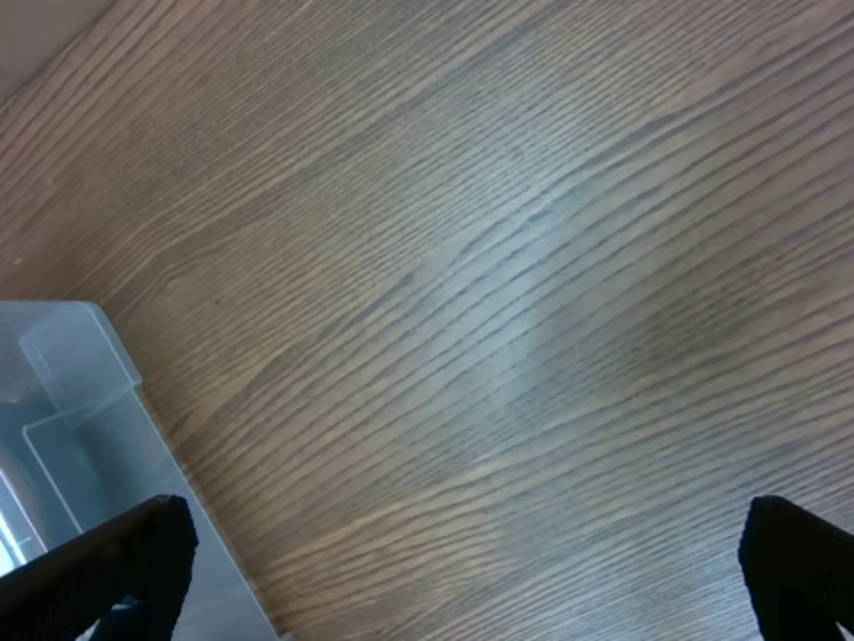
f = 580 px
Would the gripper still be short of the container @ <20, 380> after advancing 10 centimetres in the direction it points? Yes
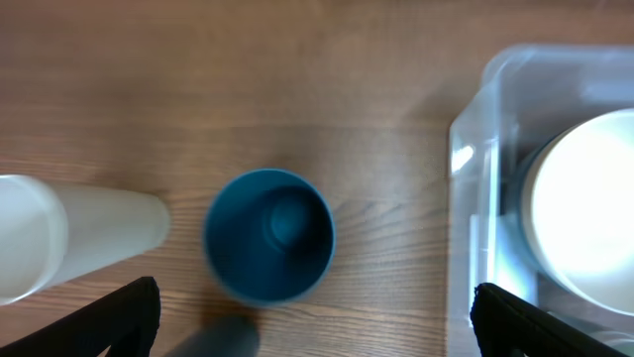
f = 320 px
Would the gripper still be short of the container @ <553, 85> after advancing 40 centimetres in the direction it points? No
